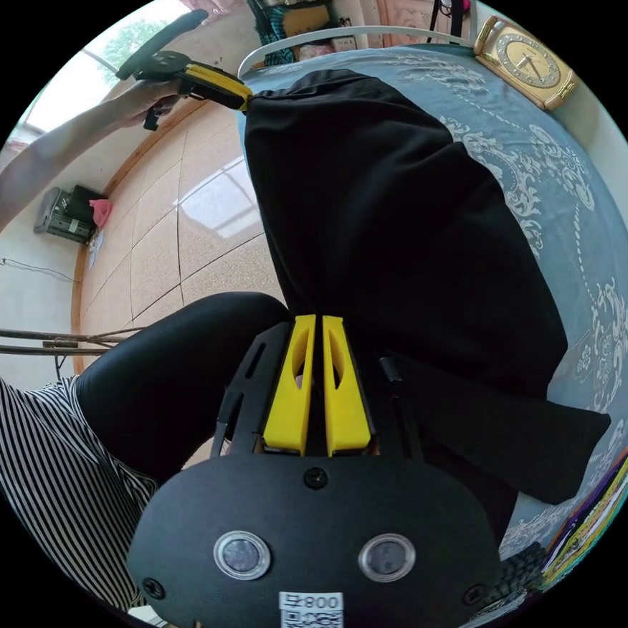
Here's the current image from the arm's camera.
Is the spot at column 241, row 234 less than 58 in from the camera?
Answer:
Yep
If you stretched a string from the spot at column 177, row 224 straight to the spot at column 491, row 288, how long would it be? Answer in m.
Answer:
~1.511 m
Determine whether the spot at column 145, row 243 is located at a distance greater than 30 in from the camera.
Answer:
Yep
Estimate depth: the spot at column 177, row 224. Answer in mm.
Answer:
Looks like 1070 mm.
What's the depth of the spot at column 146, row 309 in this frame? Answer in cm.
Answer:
The camera is 105.8 cm from the spot at column 146, row 309.
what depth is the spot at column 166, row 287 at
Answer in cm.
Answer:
I'd say 101.7 cm.
